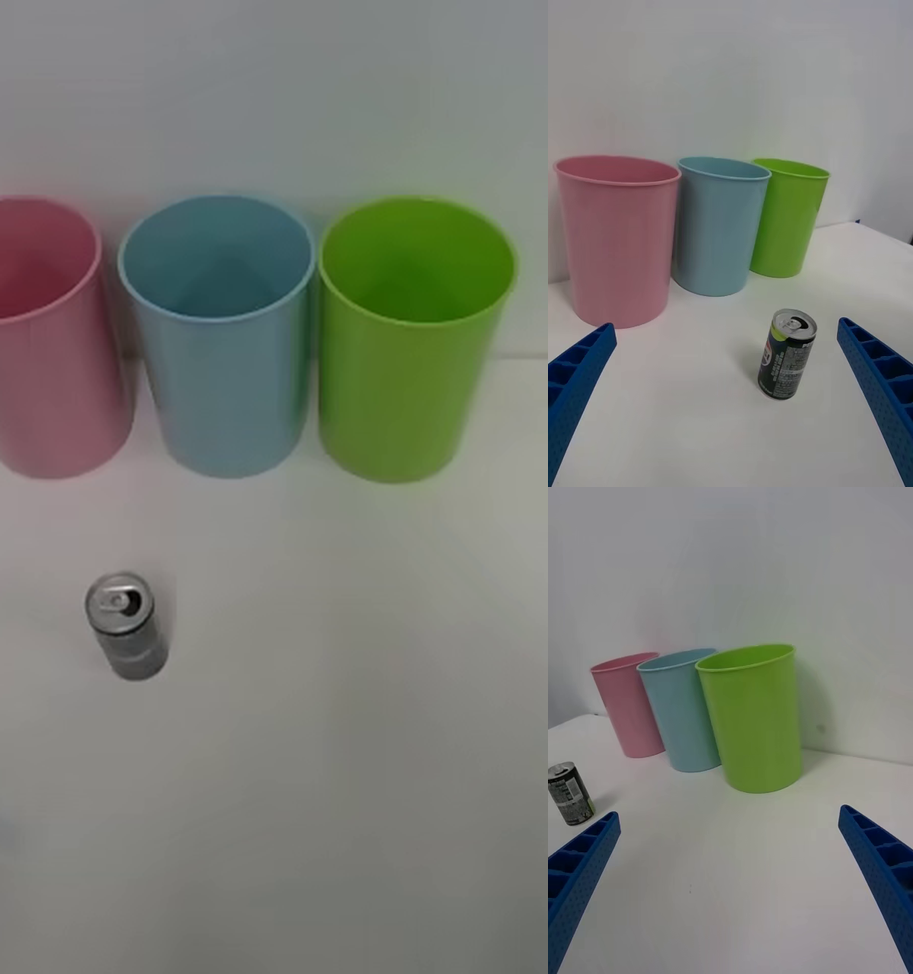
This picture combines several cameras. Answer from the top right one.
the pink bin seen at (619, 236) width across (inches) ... 5.6
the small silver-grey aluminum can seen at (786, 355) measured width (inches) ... 2.0
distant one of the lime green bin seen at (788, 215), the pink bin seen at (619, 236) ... lime green bin
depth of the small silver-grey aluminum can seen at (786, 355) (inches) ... 13.3
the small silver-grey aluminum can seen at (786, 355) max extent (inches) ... 4.4
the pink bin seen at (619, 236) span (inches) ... 10.6
